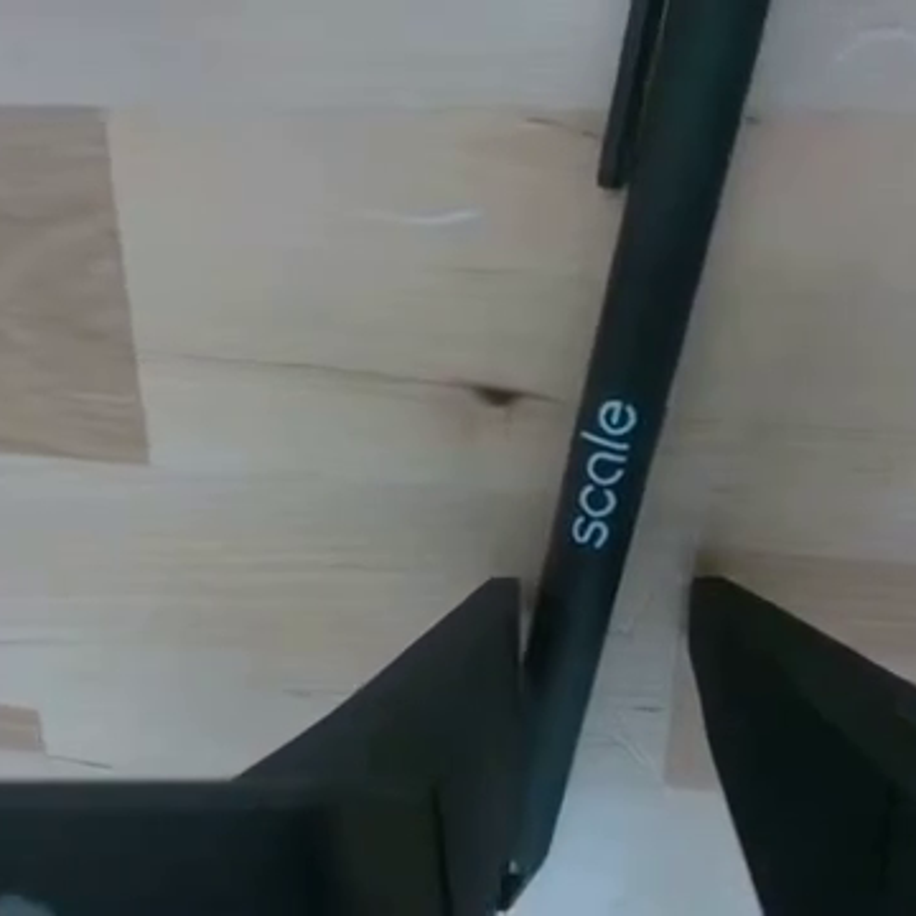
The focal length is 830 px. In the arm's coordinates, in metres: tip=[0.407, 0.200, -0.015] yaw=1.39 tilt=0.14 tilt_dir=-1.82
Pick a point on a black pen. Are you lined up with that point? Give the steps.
Black pen: at (622, 405)
Spot straight below the gripper: (611, 602)
Offset right in the image: about 0.001 m
Offset up in the image: about 0.031 m
Image right, in the arm's axes = (cos(yaw), sin(yaw)) = (cos(1.39), sin(1.39)) = (0.180, 0.984)
Image up, in the arm's axes = (-sin(yaw), cos(yaw)) = (-0.984, 0.180)
Move = offset right * image right + offset up * image up = 0.001 * (0.180, 0.984) + 0.031 * (-0.984, 0.180) = (-0.030, 0.007) m
New position = tip + move = (0.407, 0.200) + (-0.030, 0.007) = (0.377, 0.207) m
Length of the move = sqrt((-0.030)^2 + 0.007^2) = 0.031 m
Lined up (within 0.02 m)? 0.031 >= 0.02, so no
